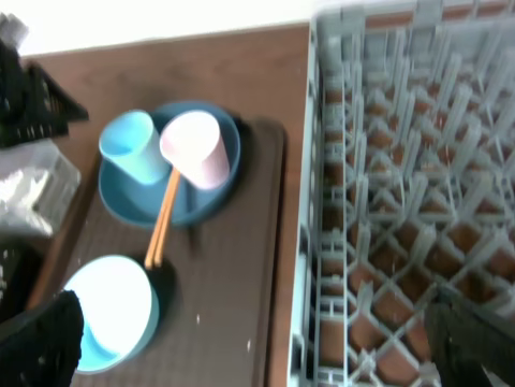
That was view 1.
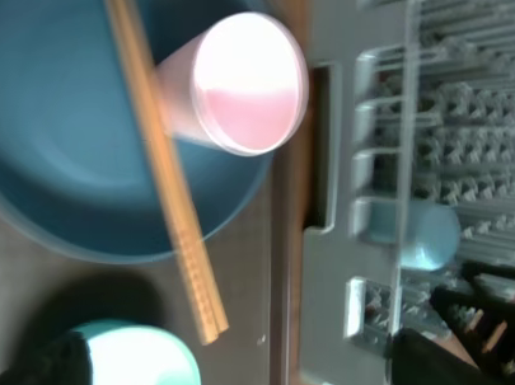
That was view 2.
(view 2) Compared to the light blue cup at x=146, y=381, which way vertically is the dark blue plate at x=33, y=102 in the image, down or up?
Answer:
Up
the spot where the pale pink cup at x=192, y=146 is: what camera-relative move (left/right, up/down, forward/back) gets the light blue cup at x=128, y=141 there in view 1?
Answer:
Right by 96 mm, down by 13 mm, back by 46 mm
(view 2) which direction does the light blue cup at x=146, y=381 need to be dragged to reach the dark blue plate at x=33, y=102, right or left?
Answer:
Left
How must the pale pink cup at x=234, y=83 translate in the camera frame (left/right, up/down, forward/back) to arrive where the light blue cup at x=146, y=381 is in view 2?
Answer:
Left by 66 mm, down by 202 mm, forward by 69 mm
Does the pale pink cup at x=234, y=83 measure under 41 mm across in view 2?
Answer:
No
